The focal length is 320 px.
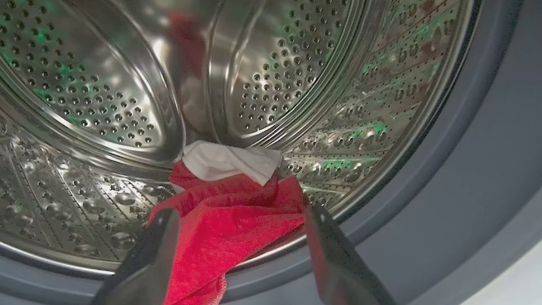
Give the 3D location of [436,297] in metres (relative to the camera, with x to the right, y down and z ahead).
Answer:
(0.069, 0.061, 0.136)

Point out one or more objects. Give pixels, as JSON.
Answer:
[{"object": "steel drum", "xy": [38, 86]}]

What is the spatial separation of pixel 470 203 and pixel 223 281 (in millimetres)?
141

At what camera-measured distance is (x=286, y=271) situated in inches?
7.86

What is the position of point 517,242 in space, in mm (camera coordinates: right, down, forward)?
(88, 32, 119)

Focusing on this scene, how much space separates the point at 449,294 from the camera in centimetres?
13.5

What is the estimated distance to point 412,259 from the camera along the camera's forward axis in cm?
14.4

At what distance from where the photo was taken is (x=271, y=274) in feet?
0.665

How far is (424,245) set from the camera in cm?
14.1

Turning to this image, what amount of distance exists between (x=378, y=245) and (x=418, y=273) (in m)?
0.025

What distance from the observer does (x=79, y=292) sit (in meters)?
0.197

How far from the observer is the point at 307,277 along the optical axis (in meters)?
0.189

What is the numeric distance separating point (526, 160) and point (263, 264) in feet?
0.496

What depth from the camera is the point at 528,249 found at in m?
0.121

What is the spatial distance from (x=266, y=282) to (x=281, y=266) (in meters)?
0.013
